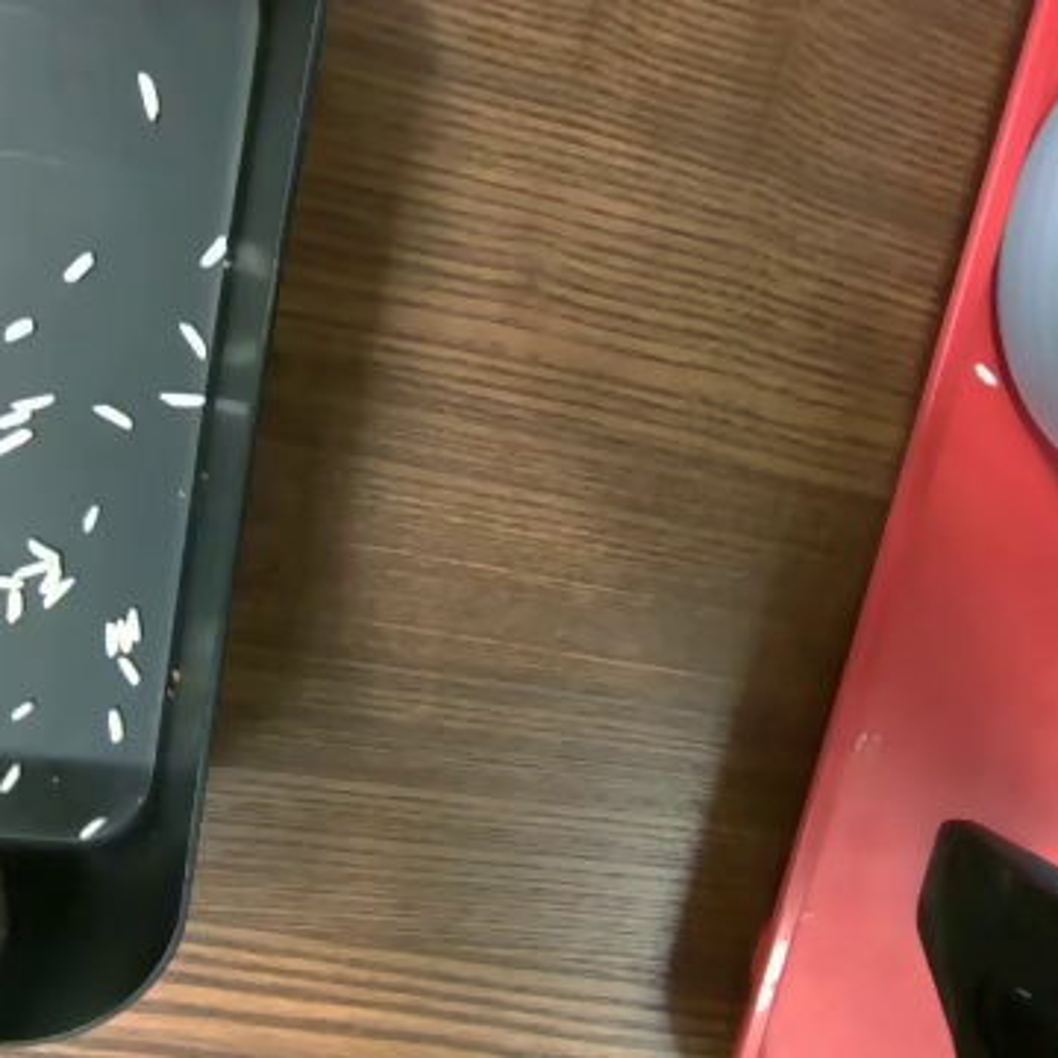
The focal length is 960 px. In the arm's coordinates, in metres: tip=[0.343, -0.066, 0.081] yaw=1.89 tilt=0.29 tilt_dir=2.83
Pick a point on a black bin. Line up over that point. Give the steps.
Black bin: at (216, 592)
Spot straight below the gripper: (381, 603)
Offset right in the image ≈ -0.029 m
Offset up in the image ≈ 0.008 m
Image right, in the arm's axes = (cos(yaw), sin(yaw)) = (cos(1.89), sin(1.89)) = (-0.314, 0.949)
Image up, in the arm's axes = (-sin(yaw), cos(yaw)) = (-0.949, -0.314)
Move = offset right · image right + offset up · image up = -0.029 · (-0.314, 0.949) + 0.008 · (-0.949, -0.314) = (0.002, -0.030) m
Goal = tip + move = (0.343, -0.066) + (0.002, -0.030) = (0.345, -0.096) m
Length of the move = √(0.002² + (-0.030)²) = 0.030 m
Lined up before moving (within 0.02 m)? 0.030 ≥ 0.02, so no
